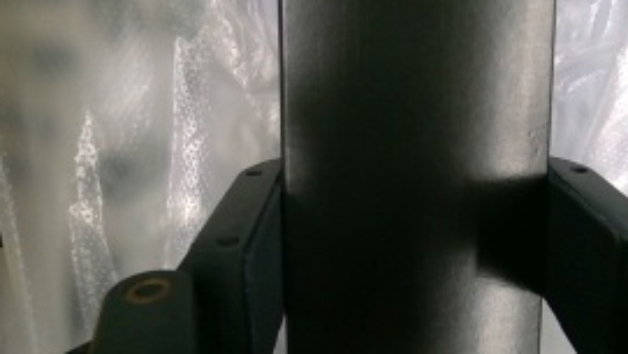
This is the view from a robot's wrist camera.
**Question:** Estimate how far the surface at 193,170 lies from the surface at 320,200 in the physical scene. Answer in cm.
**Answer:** 5.4

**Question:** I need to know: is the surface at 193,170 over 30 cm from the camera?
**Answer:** no

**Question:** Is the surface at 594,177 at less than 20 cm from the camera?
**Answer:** yes

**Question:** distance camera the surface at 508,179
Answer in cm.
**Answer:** 8.4

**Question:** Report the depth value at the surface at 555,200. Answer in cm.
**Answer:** 8.3

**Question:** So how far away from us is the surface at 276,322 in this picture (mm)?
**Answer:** 87

